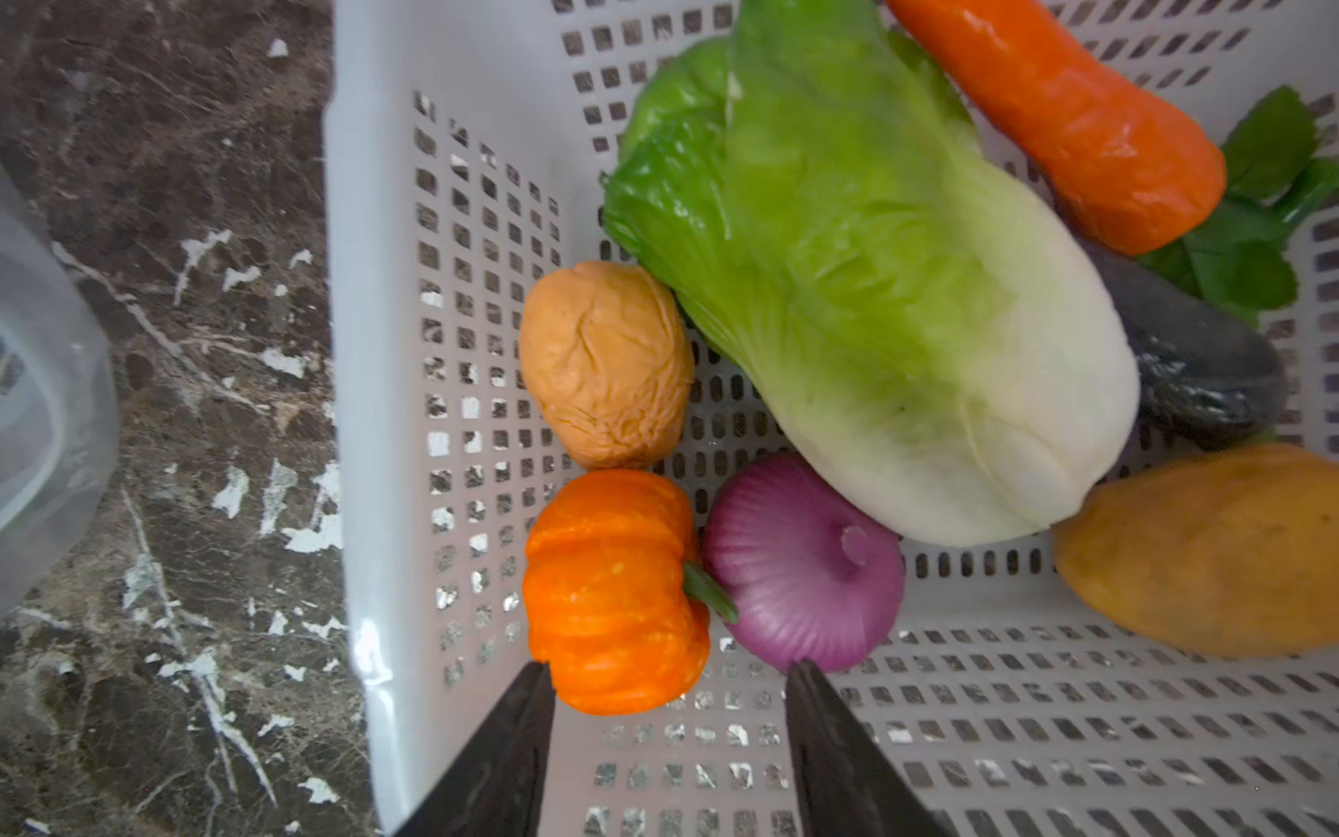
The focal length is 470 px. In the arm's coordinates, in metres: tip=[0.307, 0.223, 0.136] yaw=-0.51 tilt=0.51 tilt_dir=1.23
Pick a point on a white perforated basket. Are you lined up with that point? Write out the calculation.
White perforated basket: pixel (1048, 725)
Spot straight below the gripper: (674, 605)
Offset right in the picture: about 0.122 m
Offset up in the picture: about -0.042 m
Picture right, in the arm's axes = (cos(yaw), sin(yaw)) = (cos(-0.51), sin(-0.51)) = (0.873, -0.488)
Picture up, in the arm's axes = (-sin(yaw), cos(yaw)) = (0.488, 0.873)
Move = offset right * picture right + offset up * picture up = 0.122 * (0.873, -0.488) + (-0.042) * (0.488, 0.873) = (0.086, -0.096) m
Goal = tip + move = (0.307, 0.223) + (0.086, -0.096) = (0.393, 0.127) m
Length of the move = sqrt(0.086^2 + (-0.096)^2) = 0.129 m
Lined up (within 0.02 m)? 0.129 >= 0.02, so no
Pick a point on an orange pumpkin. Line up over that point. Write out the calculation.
Orange pumpkin: pixel (621, 640)
Spot straight below the gripper: (674, 605)
Offset right in the picture: about -0.015 m
Offset up in the picture: about -0.007 m
Picture right, in the arm's axes = (cos(yaw), sin(yaw)) = (cos(-0.51), sin(-0.51)) = (0.873, -0.488)
Picture up, in the arm's axes = (-sin(yaw), cos(yaw)) = (0.488, 0.873)
Move = offset right * picture right + offset up * picture up = -0.015 * (0.873, -0.488) + (-0.007) * (0.488, 0.873) = (-0.017, 0.001) m
Goal = tip + move = (0.307, 0.223) + (-0.017, 0.001) = (0.290, 0.224) m
Length of the move = sqrt((-0.017)^2 + 0.001^2) = 0.017 m
Lined up to begin with (within 0.02 m)? 0.017 < 0.02, so yes
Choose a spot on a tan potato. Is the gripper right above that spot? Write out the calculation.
Tan potato: pixel (607, 358)
Spot straight below the gripper: (674, 605)
Offset right in the picture: about -0.020 m
Offset up in the picture: about 0.069 m
Picture right, in the arm's axes = (cos(yaw), sin(yaw)) = (cos(-0.51), sin(-0.51)) = (0.873, -0.488)
Picture up, in the arm's axes = (-sin(yaw), cos(yaw)) = (0.488, 0.873)
Move = offset right * picture right + offset up * picture up = -0.020 * (0.873, -0.488) + 0.069 * (0.488, 0.873) = (0.016, 0.070) m
Goal = tip + move = (0.307, 0.223) + (0.016, 0.070) = (0.323, 0.293) m
Length of the move = sqrt(0.016^2 + 0.070^2) = 0.072 m
Lined up (within 0.02 m)? 0.072 >= 0.02, so no
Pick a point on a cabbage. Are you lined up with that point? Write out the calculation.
Cabbage: pixel (904, 300)
Spot straight below the gripper: (674, 605)
Offset right in the picture: about 0.055 m
Offset up in the picture: about 0.076 m
Picture right, in the arm's axes = (cos(yaw), sin(yaw)) = (cos(-0.51), sin(-0.51)) = (0.873, -0.488)
Picture up, in the arm's axes = (-sin(yaw), cos(yaw)) = (0.488, 0.873)
Move = offset right * picture right + offset up * picture up = 0.055 * (0.873, -0.488) + 0.076 * (0.488, 0.873) = (0.085, 0.040) m
Goal = tip + move = (0.307, 0.223) + (0.085, 0.040) = (0.392, 0.263) m
Length of the move = sqrt(0.085^2 + 0.040^2) = 0.094 m
Lined up (within 0.02 m)? 0.094 >= 0.02, so no
